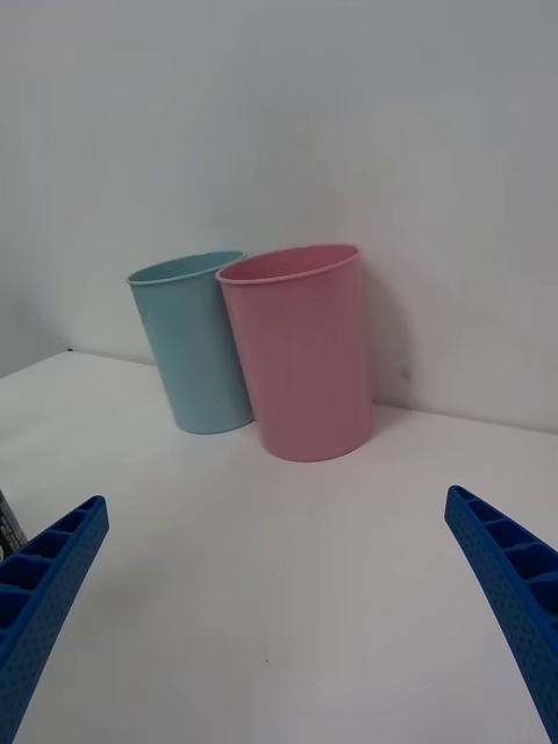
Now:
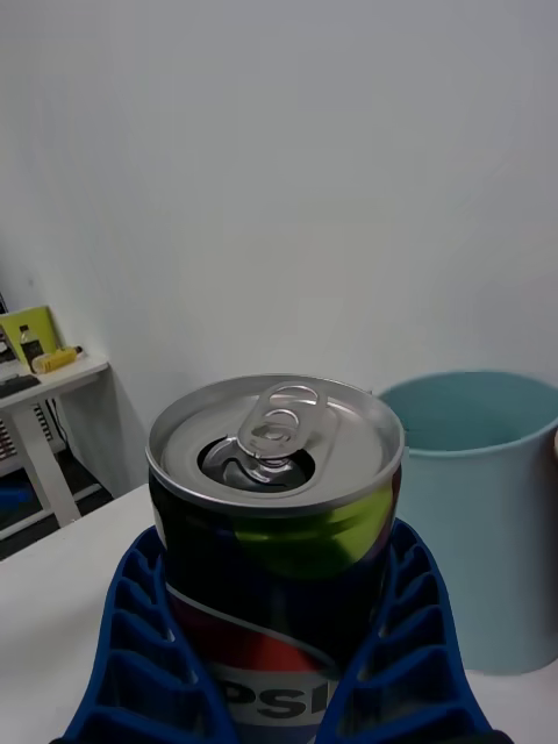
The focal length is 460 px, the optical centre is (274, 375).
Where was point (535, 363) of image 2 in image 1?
[244, 244]
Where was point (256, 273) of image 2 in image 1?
[73, 195]
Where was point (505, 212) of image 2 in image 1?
[215, 143]
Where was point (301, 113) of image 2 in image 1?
[91, 62]
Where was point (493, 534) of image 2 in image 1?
[198, 333]
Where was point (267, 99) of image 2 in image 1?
[65, 46]
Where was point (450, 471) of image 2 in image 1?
[167, 292]
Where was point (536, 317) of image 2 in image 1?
[240, 213]
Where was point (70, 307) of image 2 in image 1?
out of view
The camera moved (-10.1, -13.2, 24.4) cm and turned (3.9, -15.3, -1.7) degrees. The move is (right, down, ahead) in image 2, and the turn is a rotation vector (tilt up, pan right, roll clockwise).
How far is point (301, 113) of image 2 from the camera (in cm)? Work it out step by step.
In image 1: (91, 62)
Lens distortion: too large to triangulate
Depth: about 51.7 cm
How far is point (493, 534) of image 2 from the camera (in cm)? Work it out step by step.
In image 1: (198, 333)
Lens distortion: small
Without the rotation = (198, 333) rotated by (-3.9, 15.3, 1.7) degrees = (323, 364)
Disparity in x = 323 - 493 = -170 px
Pixels from centre = 323 - 274 = 49 px
Depth = (focal length * move right - pixels from centre * move ahead) / disparity = (460 * (-10.1) - 49 * 24.4) / (-170) = (-4646 - 1195.6) / (-170) = -5841.6 / (-170) = 34.4 cm
